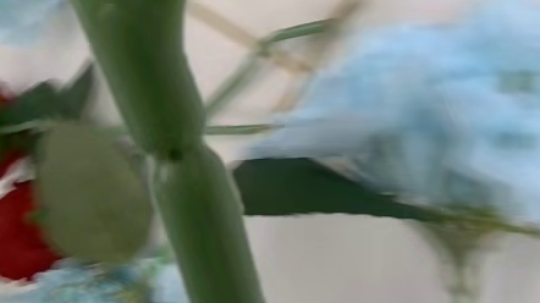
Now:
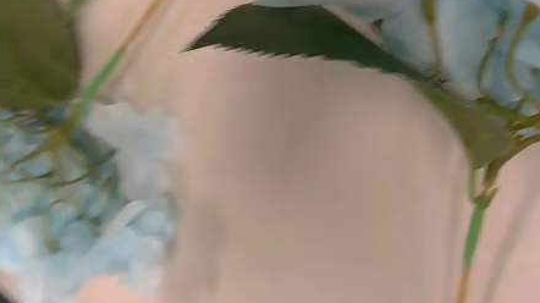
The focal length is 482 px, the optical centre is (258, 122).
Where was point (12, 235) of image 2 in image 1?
out of view
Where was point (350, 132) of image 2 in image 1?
[405, 300]
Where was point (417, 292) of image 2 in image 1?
out of view
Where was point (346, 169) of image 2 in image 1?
out of view
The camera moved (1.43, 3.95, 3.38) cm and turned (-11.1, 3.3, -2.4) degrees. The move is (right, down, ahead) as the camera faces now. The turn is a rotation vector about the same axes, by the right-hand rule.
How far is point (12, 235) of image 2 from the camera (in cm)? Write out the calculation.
Match in image 1: out of view, so can't triangulate
Estimated depth: about 27.0 cm
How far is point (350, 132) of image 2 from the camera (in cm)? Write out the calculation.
Match in image 1: (405, 300)
Lens distortion: small
Without the rotation = (405, 300) rotated by (11.1, -3.3, 2.4) degrees = (363, 203)
Disparity in y = 203 - 132 = 71 px
Pixels from centre = 203 - 122 = 81 px
Depth = (focal length * move down - pixels from centre * move ahead) / disparity = (482 * 3.95 - 81 * 3.38) / 71 = (1903.9 - 273.78) / 71 = 1630.12 / 71 = 23.0 cm
